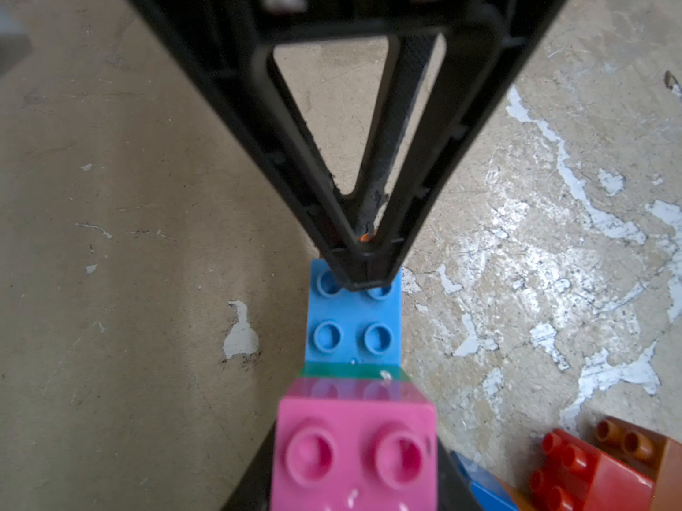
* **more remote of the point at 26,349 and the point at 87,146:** the point at 87,146
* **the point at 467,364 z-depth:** 0.15 meters
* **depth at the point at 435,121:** 0.06 meters
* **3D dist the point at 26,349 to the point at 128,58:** 0.20 meters
